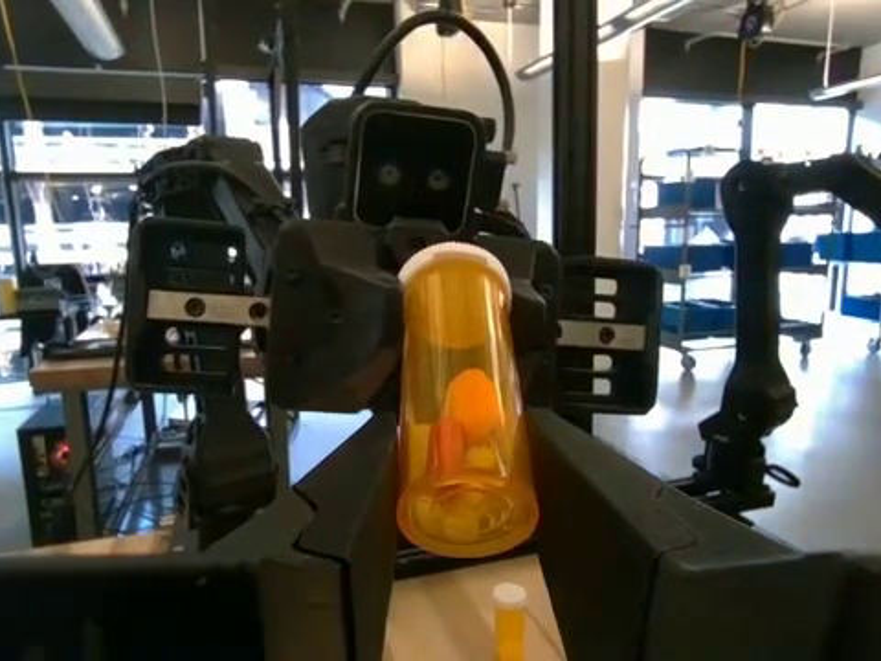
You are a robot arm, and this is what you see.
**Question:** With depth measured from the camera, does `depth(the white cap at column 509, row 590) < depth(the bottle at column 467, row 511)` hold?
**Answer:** No.

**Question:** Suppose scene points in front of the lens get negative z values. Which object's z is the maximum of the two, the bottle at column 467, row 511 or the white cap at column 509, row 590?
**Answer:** The bottle.

